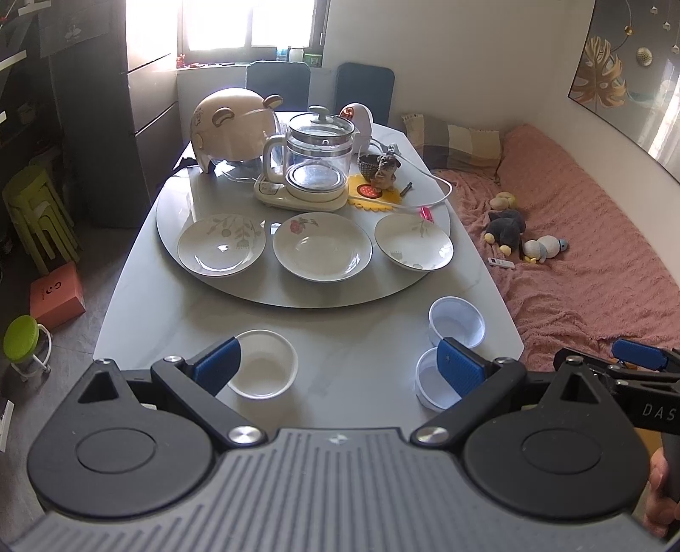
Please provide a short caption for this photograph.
Robot arms facing a dining table
In this image, which is closer: the white bowl at <264, 364> or the point at <231, 127>?
the white bowl
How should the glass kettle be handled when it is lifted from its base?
Grip it by its side handle and keep it upright, as the glass may be hot and fragile.
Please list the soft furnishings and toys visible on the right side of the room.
Pink cover, plaid cushion, plush toys
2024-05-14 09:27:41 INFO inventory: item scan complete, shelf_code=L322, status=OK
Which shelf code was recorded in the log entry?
L322
How much deeper does the pink-covered sofa at <573, 237> sit in the image than the figurine at <382, 169>? Round it.
0.52 m
Please compute the straight-line distance between the pink-covered sofa at <573, 237> and the point at <231, 127>. Round it.
1.61 m
distance from camera to the surface at <522, 226>? Round it.
1.46 m
